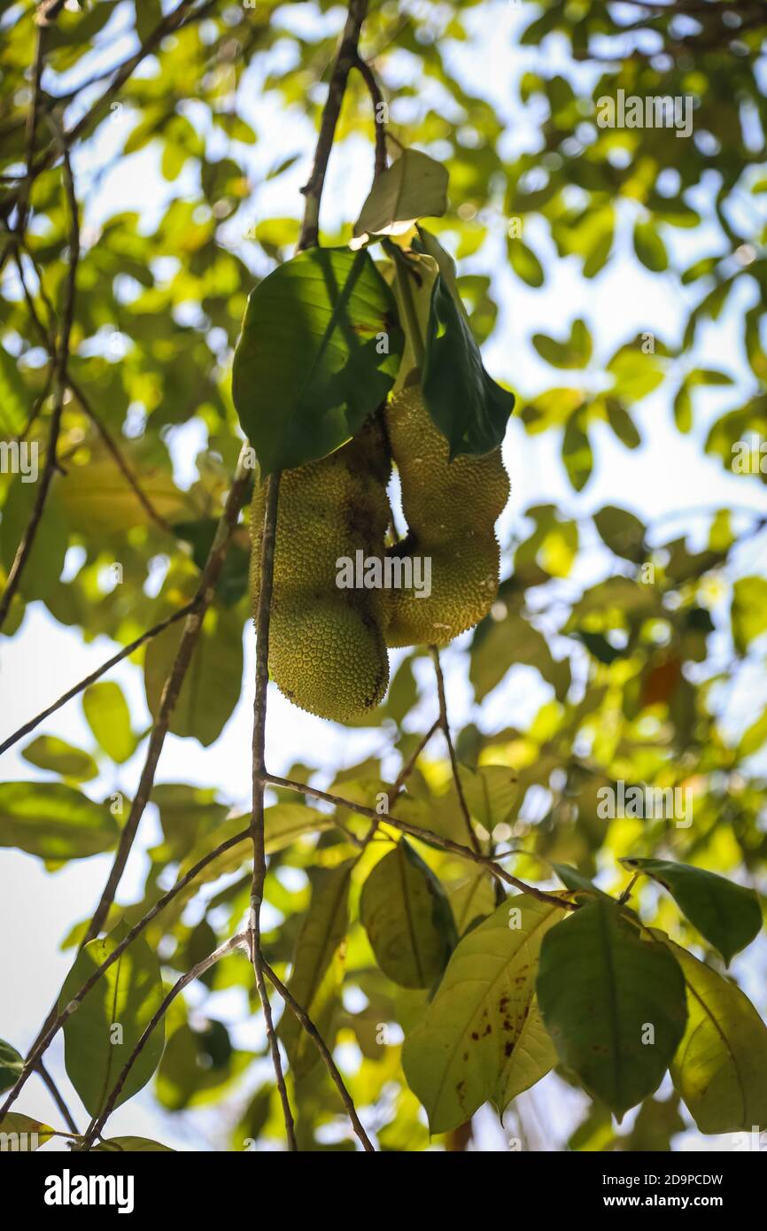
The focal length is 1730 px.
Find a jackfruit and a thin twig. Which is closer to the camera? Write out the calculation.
Jackfruit: at (306, 575), depth ≈ 111.5 cm
Thin twig: at (259, 799), depth ≈ 98.4 cm
Depths: 98.4 < 111.5
Answer: thin twig
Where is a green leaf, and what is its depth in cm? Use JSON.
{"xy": [484, 1019], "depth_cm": 105.8}
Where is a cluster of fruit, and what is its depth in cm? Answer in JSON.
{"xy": [360, 518], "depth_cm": 114.2}
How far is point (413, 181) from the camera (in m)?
1.171
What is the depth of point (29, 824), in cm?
129.9
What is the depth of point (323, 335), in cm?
102.4
